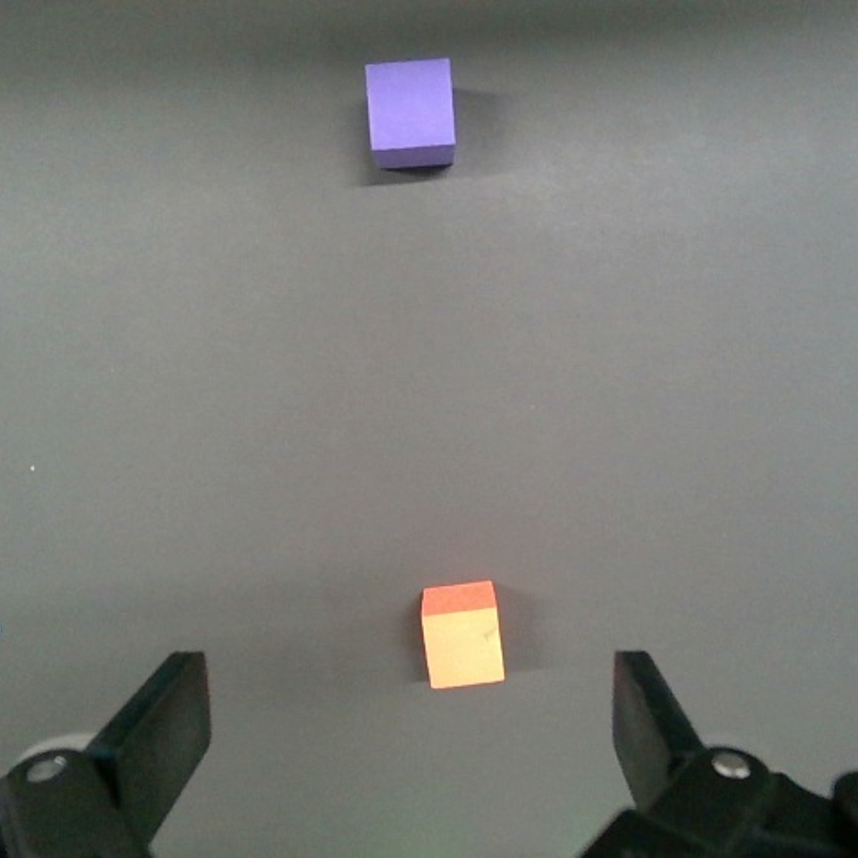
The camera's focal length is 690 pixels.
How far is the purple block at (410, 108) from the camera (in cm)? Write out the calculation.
Actual span ≈ 7.4 cm
Opposite edges: (407, 61), (414, 166)
Span in the image = √((414 − 407)² + (166 − 61)²) = 105 px
Depth = focal length × actual span / span in the image = 690 × 7.4 / 105 = 48.6 cm
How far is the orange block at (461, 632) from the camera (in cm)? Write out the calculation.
Actual span ≈ 8.1 cm
Opposite edges: (456, 586), (467, 685)
Span in the image = √((467 − 456)² + (685 − 586)²) = 100 px
Depth = focal length × actual span / span in the image = 690 × 8.1 / 100 = 55.9 cm
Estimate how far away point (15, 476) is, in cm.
59.6
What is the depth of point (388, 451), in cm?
59.3
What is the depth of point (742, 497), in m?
0.599
